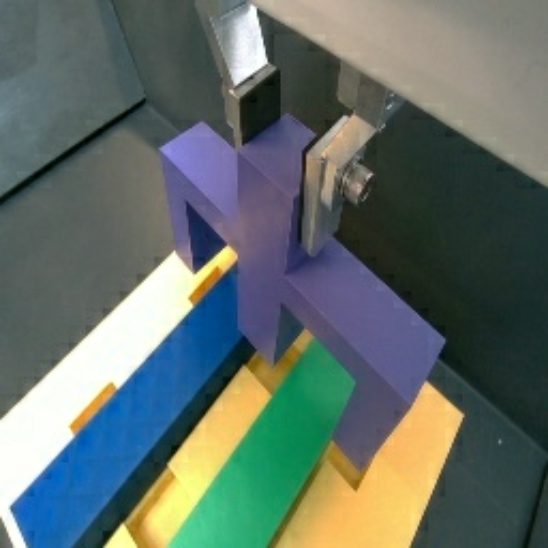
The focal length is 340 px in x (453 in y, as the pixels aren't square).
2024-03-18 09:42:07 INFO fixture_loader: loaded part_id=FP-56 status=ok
> How far is pixel x=519, y=414 located from pixel x=227, y=191, in centimetres?
About 27.4 centimeters
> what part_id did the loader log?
The loader logged part_id FP-56.
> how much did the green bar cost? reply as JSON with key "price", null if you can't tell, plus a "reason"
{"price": null, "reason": "can't tell the price from a photo"}
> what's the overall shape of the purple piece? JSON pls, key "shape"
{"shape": "blocky, with a central upright and an arm on each side that bends down at the end"}
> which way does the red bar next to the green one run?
No red bar there, it's blue.
> From where this photo was taken, how far away is pixel x=172, y=28, in centimetres?
About 38.1 centimeters
> How far is pixel x=172, y=28 from the board near x=427, y=482, in centimetres?
About 41.2 centimeters
